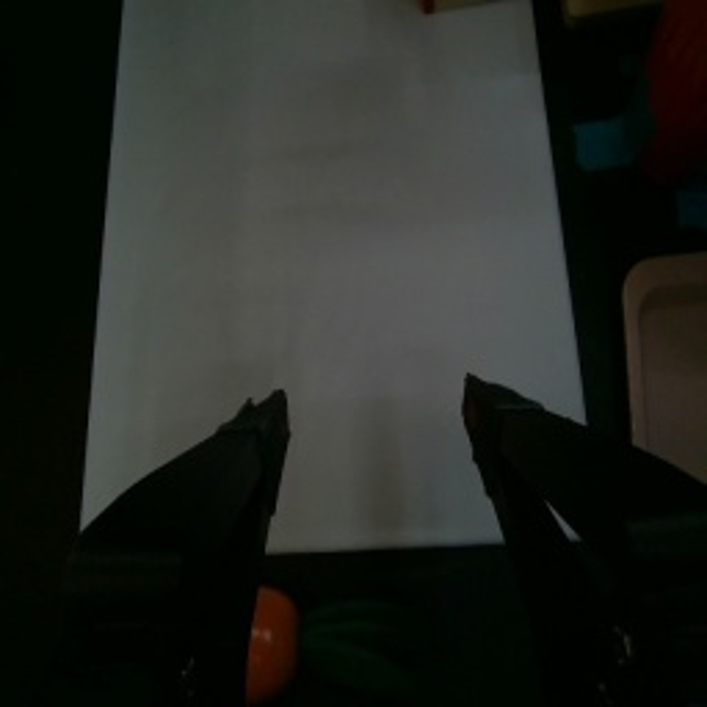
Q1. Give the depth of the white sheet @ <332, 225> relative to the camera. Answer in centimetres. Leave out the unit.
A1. 24.7

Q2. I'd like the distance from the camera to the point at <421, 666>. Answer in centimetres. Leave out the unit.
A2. 20.0

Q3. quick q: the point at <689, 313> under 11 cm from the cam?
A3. No

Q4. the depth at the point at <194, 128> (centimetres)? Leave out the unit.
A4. 26.9

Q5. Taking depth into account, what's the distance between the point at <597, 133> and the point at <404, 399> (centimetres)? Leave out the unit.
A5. 16.0

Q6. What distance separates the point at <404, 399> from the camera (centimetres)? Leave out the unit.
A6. 22.3

